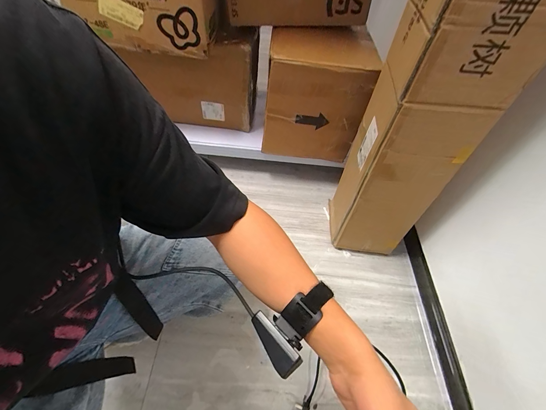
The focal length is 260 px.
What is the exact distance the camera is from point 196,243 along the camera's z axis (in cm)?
51.9

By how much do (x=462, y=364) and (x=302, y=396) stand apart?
16.06 inches

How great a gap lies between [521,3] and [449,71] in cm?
10.5

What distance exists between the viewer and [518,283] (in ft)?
2.06

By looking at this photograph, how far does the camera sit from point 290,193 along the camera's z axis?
1.03 meters

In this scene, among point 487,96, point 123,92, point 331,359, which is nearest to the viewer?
point 123,92

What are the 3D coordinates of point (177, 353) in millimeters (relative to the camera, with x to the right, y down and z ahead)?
(-252, 394, 688)

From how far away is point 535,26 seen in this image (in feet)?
1.26

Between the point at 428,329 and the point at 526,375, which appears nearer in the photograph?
the point at 526,375

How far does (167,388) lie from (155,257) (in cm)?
39.4

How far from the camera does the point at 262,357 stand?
71.0 centimetres

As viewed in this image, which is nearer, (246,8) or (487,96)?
(487,96)

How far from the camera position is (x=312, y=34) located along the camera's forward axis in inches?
29.47

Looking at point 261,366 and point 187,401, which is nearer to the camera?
point 187,401

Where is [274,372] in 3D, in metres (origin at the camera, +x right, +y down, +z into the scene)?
(0.004, 0.446, 0.690)

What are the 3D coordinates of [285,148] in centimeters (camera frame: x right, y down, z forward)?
(4.5, -19.9, 90.6)

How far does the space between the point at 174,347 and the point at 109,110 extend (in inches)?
26.81

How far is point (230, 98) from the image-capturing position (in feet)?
2.94

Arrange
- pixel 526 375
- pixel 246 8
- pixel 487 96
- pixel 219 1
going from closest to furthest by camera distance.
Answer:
1. pixel 487 96
2. pixel 526 375
3. pixel 219 1
4. pixel 246 8

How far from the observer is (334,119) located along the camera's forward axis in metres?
0.80

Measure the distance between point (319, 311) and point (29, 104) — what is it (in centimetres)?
29.5

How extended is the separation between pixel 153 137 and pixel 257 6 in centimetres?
86.5

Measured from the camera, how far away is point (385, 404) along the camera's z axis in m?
0.22
